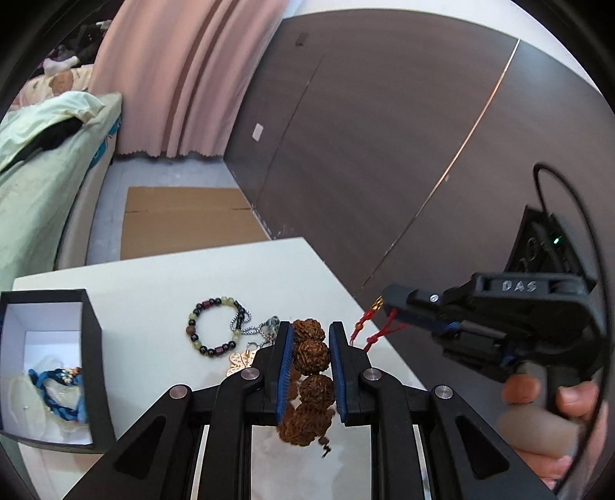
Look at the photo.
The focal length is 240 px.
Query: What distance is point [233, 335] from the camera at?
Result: roughly 215 mm
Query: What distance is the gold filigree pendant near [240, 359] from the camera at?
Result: roughly 200 mm
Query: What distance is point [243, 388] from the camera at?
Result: roughly 71 mm
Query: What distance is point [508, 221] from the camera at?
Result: roughly 387 mm
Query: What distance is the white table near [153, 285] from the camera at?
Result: roughly 212 mm
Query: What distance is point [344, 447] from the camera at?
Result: roughly 171 mm
